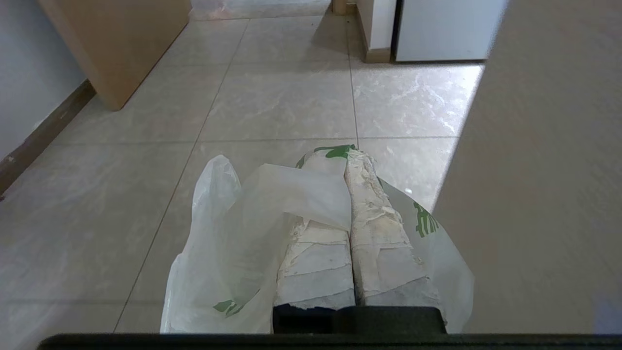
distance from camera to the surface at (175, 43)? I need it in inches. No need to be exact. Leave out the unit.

71

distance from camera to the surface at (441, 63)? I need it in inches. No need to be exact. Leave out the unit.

59

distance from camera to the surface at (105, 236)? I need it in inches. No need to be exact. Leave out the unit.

36

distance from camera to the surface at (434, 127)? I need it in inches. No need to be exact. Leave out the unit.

46

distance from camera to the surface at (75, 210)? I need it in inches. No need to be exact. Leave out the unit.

39

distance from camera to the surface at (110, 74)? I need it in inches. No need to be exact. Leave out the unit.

51

